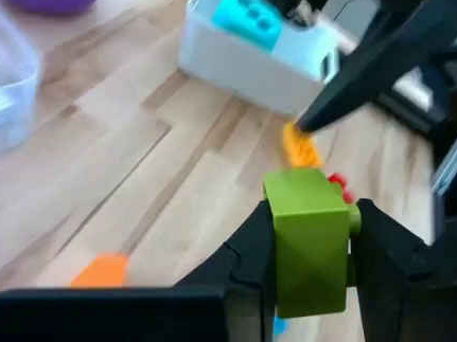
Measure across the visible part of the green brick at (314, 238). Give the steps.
Actual size ≈ 4.3 cm
Edge pixels: (308, 168), (322, 313)
Size in the image = √((322 - 308)² + (313 - 168)²) = 146 px
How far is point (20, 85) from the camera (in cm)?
28.7
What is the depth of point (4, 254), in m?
0.239
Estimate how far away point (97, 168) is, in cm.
30.5
